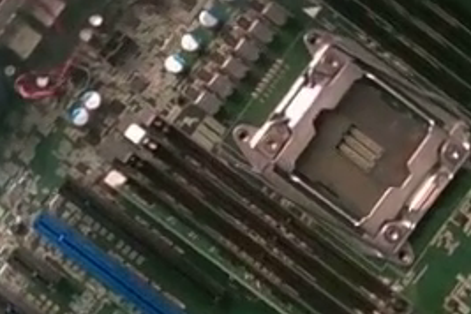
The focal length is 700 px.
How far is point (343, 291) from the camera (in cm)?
32.3
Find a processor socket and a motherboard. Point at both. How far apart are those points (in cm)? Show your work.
Processor socket: pixel (373, 150), depth ≈ 32.7 cm
Motherboard: pixel (283, 150), depth ≈ 32.2 cm
Offset across the image ≈ 4.3 cm
Depth offset = 32.7 − 32.2 = 0.5 cm
Straight-line distance = √(offset across the image² + depth offset²) = √(4.3² + 0.5²) = 4.3 cm
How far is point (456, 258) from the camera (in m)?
0.33
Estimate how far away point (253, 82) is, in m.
0.33
